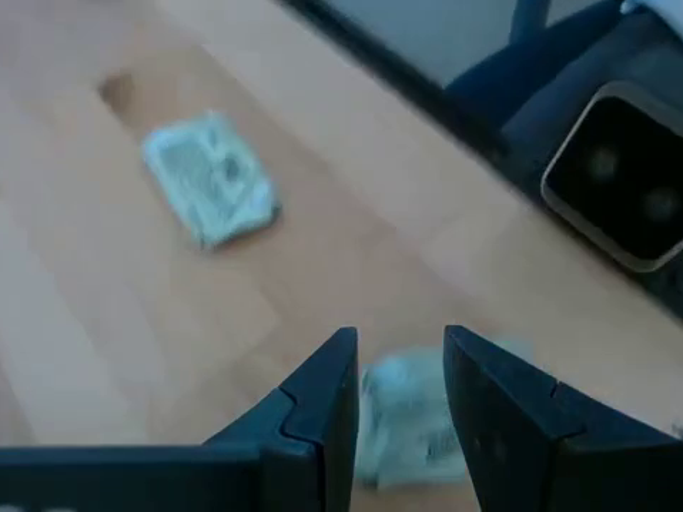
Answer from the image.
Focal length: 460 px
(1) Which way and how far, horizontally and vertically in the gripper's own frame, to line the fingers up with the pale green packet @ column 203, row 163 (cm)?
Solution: To line the gripper up with the pale green packet @ column 203, row 163 in its own frame, it should move 6.5 cm left and 3.2 cm up.
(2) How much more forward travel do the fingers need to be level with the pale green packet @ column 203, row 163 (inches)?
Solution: Roughly 2.8 in.
